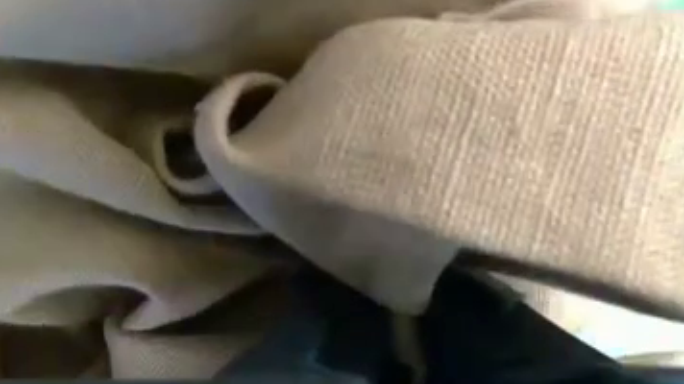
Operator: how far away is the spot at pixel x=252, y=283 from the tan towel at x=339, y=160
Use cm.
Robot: 3.7
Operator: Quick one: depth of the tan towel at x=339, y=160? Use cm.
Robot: 6.9
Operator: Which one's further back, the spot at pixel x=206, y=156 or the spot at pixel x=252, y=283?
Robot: spot at pixel x=252, y=283
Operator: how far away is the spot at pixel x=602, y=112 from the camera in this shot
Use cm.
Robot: 6.6
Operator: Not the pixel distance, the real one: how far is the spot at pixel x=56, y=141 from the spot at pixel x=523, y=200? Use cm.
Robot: 6.1
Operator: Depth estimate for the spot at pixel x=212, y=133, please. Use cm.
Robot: 7.5
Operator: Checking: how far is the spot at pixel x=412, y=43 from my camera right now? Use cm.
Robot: 7.0
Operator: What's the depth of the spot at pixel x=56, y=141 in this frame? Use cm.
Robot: 8.3
